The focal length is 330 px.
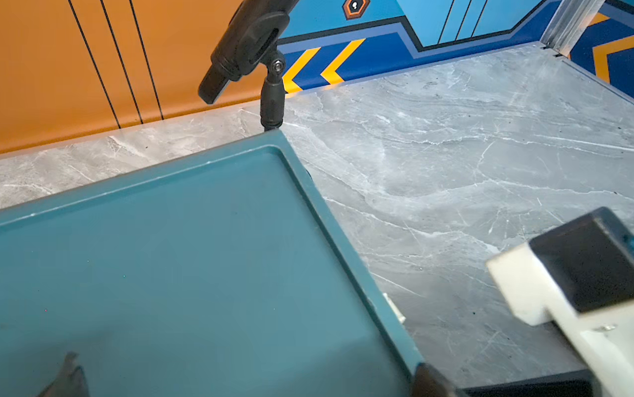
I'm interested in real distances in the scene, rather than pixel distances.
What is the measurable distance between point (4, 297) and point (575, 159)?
0.636 meters

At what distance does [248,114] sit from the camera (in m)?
0.530

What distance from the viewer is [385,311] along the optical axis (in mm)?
119

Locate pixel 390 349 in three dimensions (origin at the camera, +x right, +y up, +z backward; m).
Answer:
(0.022, -0.046, -0.115)

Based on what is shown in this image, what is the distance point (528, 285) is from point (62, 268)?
0.608 ft

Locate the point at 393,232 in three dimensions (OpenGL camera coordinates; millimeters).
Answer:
(85, -38, -421)

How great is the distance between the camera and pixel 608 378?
12.4cm

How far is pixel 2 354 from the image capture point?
0.320 feet

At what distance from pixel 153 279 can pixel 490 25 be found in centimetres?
77.3

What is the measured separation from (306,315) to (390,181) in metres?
0.371

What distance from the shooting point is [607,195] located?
496mm

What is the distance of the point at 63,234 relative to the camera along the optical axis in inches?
4.84

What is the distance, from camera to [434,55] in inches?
27.35

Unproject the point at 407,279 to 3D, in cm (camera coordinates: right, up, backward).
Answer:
(9.2, -8.1, -38.5)

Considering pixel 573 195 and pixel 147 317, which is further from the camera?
pixel 573 195

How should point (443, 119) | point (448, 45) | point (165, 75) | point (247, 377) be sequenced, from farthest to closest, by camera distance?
point (448, 45) > point (443, 119) > point (165, 75) > point (247, 377)

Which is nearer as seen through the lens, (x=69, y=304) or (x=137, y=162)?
(x=69, y=304)

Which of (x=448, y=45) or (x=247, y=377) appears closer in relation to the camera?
(x=247, y=377)

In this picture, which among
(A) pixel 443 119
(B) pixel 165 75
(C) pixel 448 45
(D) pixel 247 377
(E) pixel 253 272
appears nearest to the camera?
(D) pixel 247 377

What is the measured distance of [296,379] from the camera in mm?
106

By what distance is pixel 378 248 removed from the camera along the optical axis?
0.405 m

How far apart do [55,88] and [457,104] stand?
24.54 inches

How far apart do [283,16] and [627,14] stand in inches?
28.35
